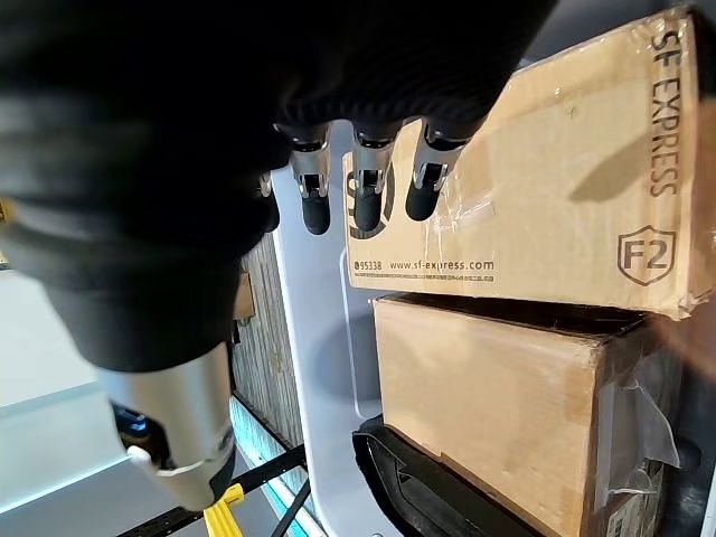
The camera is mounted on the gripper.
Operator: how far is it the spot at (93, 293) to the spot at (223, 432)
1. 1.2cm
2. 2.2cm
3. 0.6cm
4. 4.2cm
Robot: 4
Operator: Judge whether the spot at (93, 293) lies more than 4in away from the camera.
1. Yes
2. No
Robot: 2
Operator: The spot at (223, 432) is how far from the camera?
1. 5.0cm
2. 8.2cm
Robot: 2
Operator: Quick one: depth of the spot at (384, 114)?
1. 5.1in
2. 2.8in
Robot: 2
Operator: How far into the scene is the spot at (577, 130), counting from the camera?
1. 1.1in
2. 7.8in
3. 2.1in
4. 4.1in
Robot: 2
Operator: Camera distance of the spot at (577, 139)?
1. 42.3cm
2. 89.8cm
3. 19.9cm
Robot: 3
